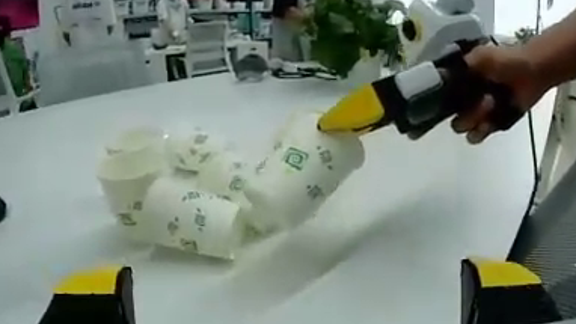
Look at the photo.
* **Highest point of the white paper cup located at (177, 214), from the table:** 6.8 cm
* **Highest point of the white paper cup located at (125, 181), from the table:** 8.7 cm
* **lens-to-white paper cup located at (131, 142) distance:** 34.5 cm
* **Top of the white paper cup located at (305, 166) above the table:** 13.0 cm
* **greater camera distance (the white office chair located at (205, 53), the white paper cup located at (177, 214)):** the white office chair
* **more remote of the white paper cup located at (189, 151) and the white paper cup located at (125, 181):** the white paper cup located at (189, 151)
